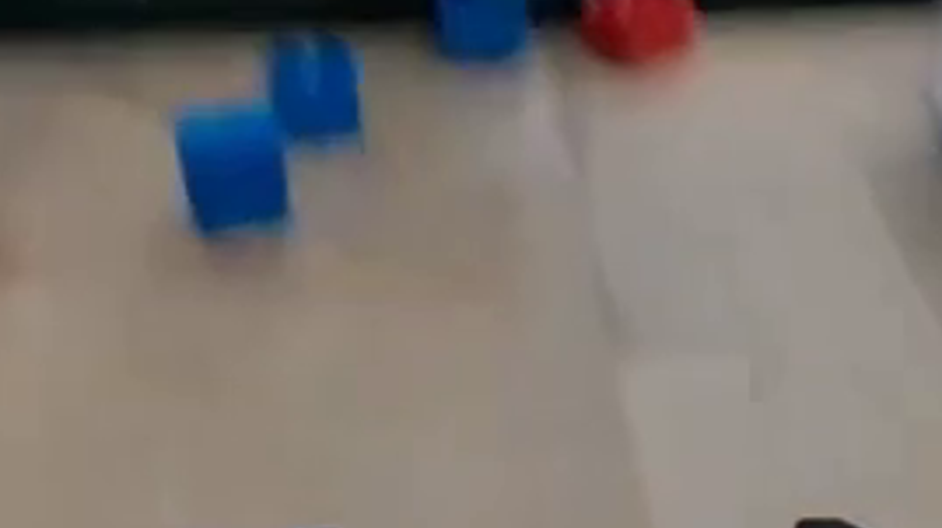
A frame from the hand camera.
Prompt: Before I do anything, I need to know how wide the small blue block located at column 225, row 134 is.
Response: Around 3 cm.

Prompt: In this picture, how far from the camera is the small blue block located at column 225, row 134?
Response: Around 34 cm.

